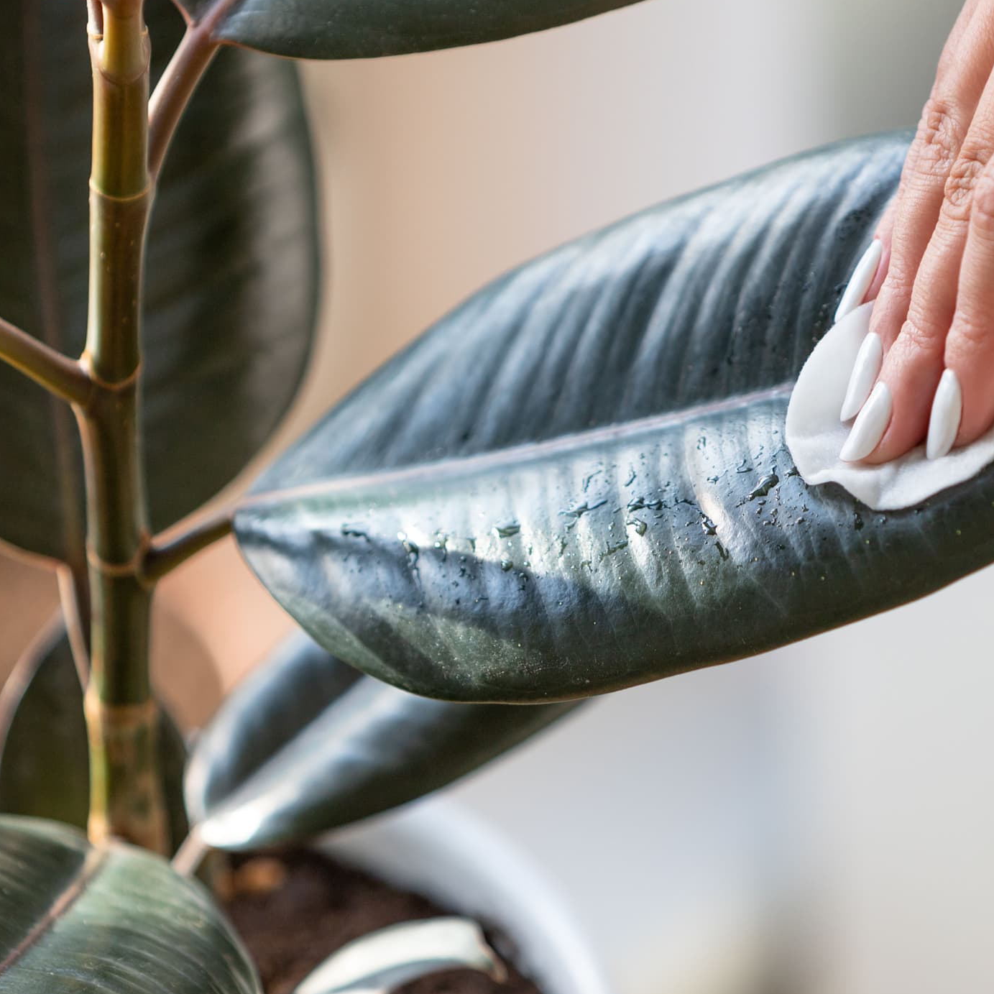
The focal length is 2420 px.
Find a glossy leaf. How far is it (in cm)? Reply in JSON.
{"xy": [675, 453], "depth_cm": 49.9}
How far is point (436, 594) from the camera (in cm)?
50.0
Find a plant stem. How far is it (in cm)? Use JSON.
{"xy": [121, 440], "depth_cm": 55.8}
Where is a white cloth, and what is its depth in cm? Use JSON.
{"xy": [915, 466], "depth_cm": 46.6}
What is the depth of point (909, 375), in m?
0.477
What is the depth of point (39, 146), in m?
0.648
